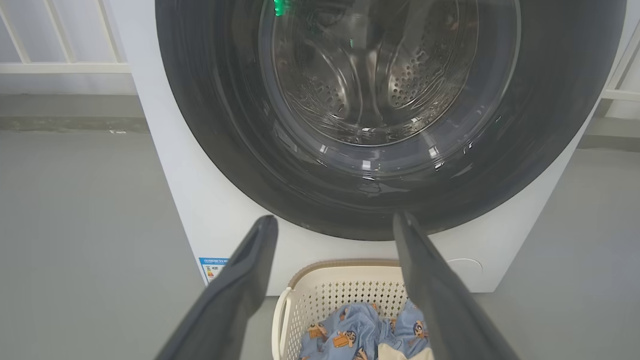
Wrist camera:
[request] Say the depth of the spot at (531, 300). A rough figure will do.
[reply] 58cm
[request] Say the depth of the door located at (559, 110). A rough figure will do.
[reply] 31cm
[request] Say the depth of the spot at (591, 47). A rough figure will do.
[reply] 26cm
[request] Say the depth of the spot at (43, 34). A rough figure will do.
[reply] 108cm
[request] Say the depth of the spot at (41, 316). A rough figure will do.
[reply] 56cm
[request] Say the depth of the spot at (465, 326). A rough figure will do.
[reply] 7cm
